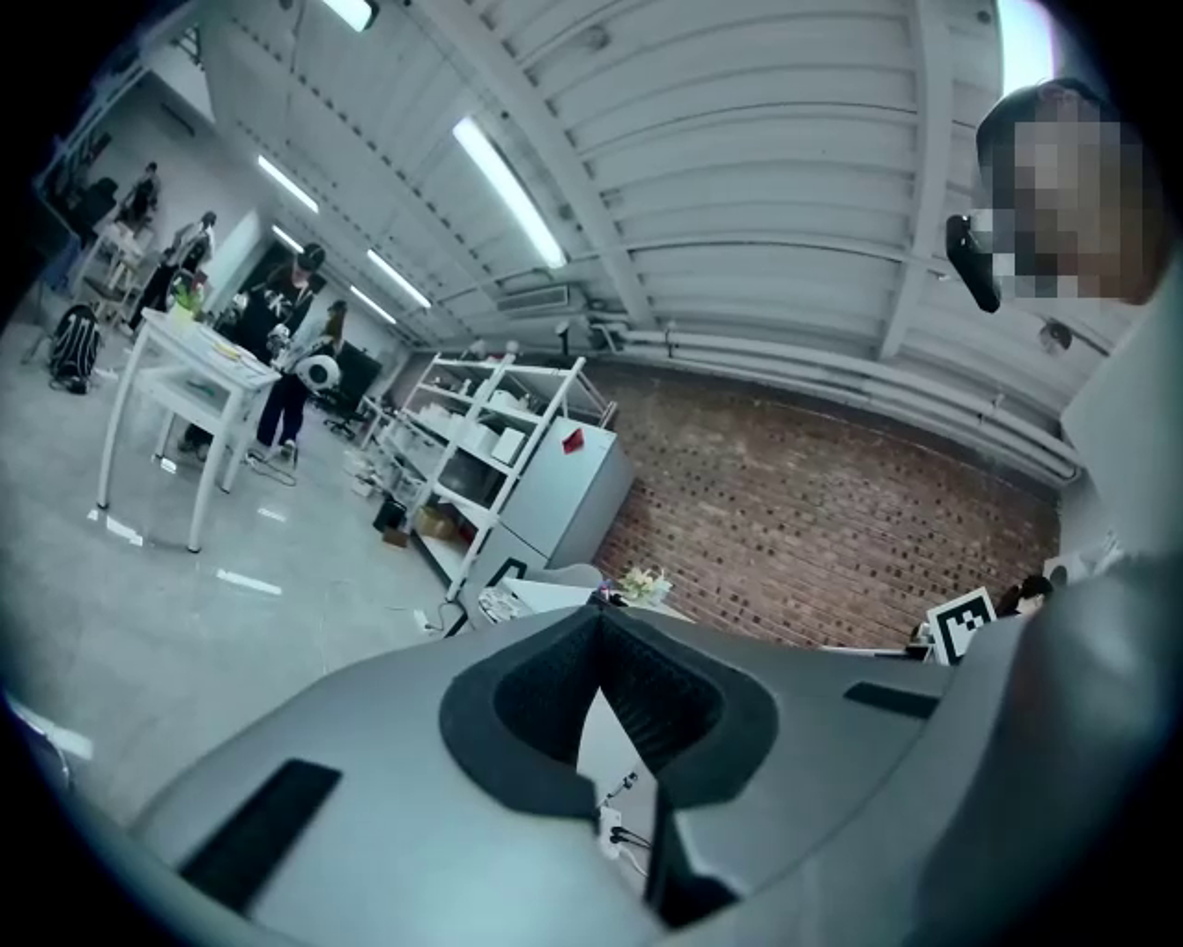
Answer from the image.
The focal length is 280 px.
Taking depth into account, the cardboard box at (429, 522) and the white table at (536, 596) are 1831 millimeters apart.
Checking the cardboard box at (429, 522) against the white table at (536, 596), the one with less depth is the white table.
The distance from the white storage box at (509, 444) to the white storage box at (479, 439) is 427 millimeters.
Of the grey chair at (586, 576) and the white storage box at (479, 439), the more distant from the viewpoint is the white storage box.
